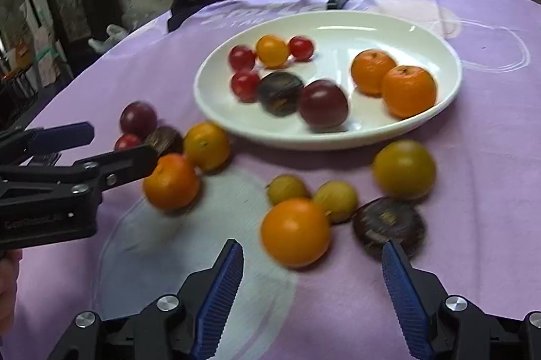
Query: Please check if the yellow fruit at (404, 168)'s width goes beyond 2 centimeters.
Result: yes
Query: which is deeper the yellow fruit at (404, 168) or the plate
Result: the plate
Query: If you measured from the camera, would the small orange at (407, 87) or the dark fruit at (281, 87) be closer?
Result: the small orange
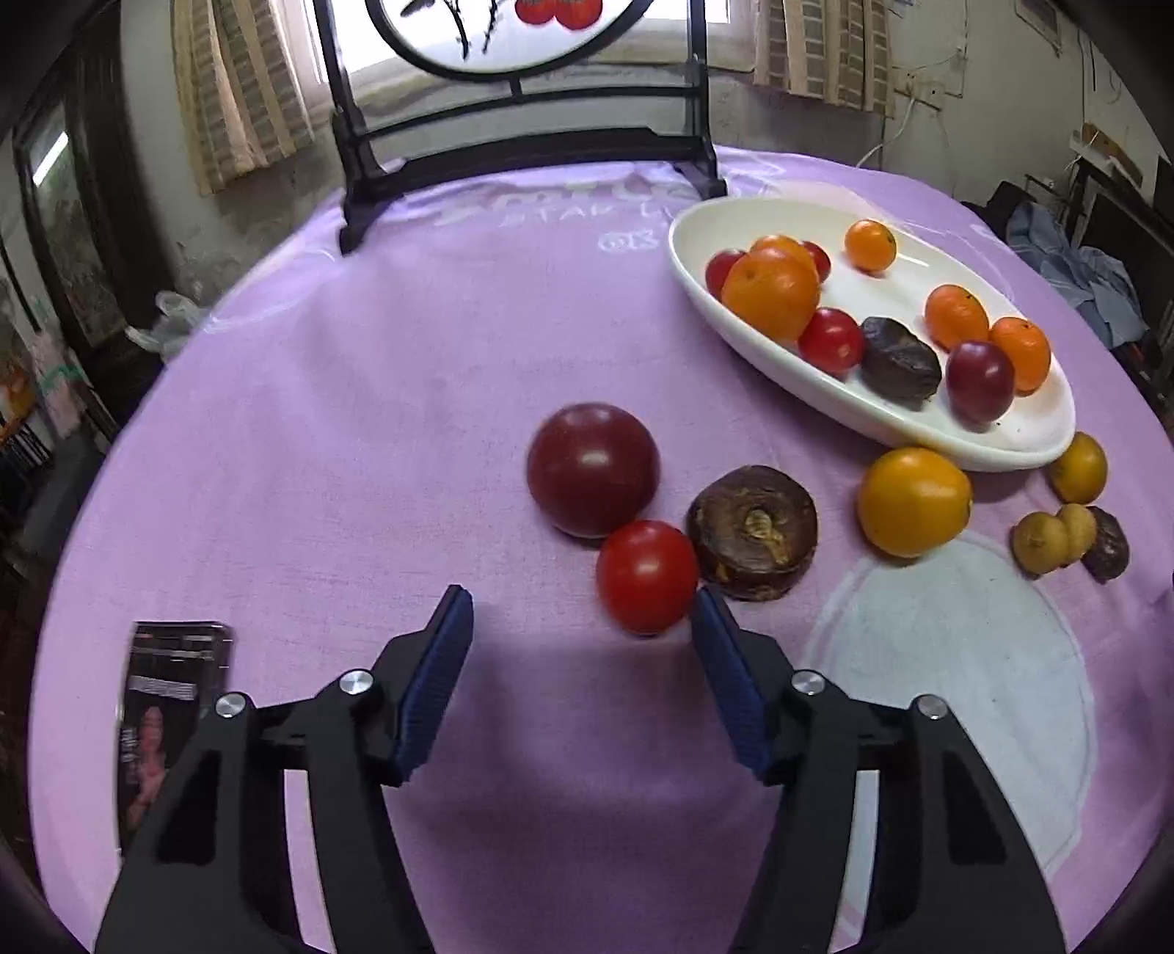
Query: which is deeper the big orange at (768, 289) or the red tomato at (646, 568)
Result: the big orange
